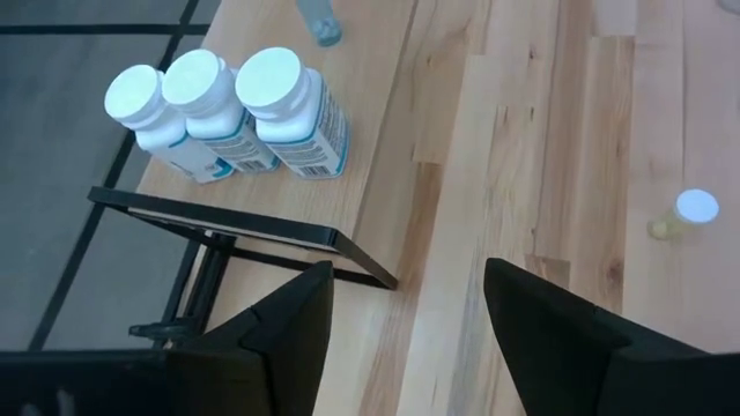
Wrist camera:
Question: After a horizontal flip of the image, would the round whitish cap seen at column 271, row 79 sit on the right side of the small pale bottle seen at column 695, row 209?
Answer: Yes

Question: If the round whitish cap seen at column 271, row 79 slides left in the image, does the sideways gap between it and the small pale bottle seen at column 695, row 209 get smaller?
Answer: No

